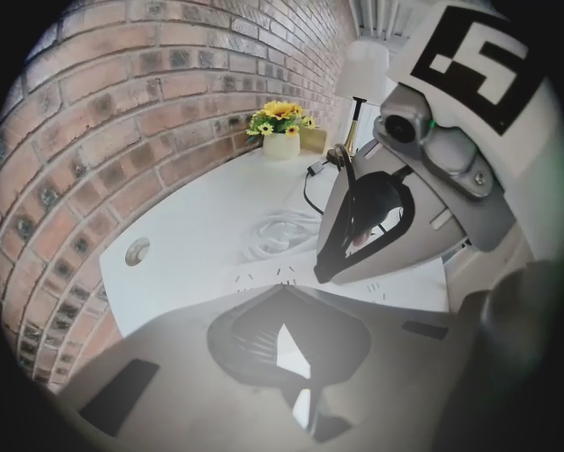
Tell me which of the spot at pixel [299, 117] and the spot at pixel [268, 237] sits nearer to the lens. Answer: The spot at pixel [268, 237]
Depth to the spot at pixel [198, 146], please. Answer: Roughly 11.0 in
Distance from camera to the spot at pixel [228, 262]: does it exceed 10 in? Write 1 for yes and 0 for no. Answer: 0
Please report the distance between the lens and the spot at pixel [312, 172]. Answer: Roughly 12.8 in
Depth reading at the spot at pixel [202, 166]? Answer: Roughly 12.4 in
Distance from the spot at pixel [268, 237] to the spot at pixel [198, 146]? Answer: Roughly 12.2 in
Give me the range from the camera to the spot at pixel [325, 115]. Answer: Roughly 41.2 in
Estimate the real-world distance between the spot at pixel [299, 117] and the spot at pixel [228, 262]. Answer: Roughly 15.7 in
